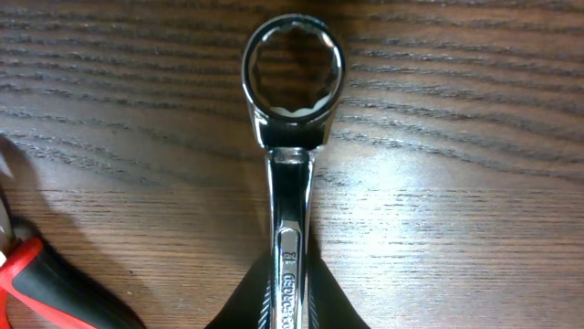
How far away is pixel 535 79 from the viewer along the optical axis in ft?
0.211

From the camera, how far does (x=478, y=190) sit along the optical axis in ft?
0.266

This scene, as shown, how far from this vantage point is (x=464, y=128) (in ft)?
0.232

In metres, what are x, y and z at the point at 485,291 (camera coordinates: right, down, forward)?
(0.071, 0.046, 0.106)

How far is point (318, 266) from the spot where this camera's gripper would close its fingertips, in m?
0.015

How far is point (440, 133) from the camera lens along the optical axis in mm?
72

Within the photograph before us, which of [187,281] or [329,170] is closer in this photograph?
[329,170]

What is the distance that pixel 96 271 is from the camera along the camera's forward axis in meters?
0.101

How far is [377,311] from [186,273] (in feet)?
0.238

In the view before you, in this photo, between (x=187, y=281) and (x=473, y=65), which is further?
(x=187, y=281)

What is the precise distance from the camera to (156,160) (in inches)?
2.99

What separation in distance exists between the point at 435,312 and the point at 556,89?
0.289 ft

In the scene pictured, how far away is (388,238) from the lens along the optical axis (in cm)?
9.1

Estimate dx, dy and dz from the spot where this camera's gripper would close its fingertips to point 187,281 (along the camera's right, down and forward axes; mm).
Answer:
(-35, 7, 9)

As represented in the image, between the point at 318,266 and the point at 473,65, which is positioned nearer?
the point at 473,65

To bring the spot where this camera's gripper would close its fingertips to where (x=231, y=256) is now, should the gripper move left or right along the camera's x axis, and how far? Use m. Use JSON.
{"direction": "left", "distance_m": 0.019}

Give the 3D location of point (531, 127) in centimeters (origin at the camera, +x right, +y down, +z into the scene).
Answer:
(5.8, -0.9, 7.1)

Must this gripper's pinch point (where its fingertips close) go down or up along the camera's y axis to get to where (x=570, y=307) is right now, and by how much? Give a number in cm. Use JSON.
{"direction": "down", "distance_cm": 1.9}

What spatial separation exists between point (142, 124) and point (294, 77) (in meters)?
0.038

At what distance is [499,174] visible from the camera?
7.8 centimetres

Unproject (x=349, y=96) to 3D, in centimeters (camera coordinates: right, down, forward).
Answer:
(1.4, -1.5, 6.7)

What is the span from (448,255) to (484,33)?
0.223ft

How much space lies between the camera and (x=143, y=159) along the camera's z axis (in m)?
0.076

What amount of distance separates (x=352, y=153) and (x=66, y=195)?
80 mm
